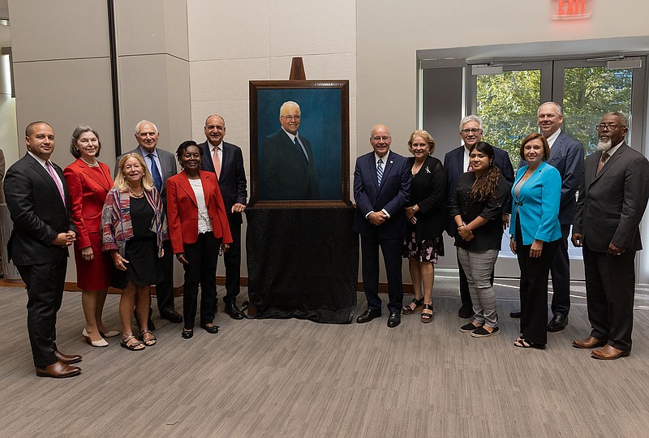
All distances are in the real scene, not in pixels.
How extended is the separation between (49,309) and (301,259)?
2061mm

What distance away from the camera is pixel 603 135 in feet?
12.5

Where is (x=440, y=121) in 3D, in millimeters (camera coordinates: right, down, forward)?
(1369, -1157, 6410)

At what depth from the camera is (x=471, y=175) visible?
171 inches

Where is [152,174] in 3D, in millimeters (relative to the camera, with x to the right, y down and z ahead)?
(-1493, -383, 4688)

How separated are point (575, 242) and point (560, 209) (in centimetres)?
38

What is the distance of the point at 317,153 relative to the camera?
479cm

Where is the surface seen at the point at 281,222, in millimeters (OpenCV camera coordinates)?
(-379, 32, 4816)

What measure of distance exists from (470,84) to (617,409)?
4.09 m

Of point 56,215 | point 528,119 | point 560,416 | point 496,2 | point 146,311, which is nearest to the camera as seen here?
point 560,416

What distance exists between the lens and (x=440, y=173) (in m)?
4.66

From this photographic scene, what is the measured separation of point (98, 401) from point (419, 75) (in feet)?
14.4

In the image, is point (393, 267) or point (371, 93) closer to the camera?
point (393, 267)

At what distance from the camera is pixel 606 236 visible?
3766 millimetres

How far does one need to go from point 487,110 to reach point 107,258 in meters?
4.40

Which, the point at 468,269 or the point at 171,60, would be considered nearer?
the point at 468,269

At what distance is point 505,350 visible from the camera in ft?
13.2

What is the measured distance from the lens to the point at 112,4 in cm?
551

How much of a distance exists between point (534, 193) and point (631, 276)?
0.89 metres

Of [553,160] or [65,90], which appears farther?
[65,90]

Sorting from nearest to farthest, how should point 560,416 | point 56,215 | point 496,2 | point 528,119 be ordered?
point 560,416 < point 56,215 < point 496,2 < point 528,119

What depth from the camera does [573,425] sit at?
114 inches

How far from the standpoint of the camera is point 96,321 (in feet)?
14.6
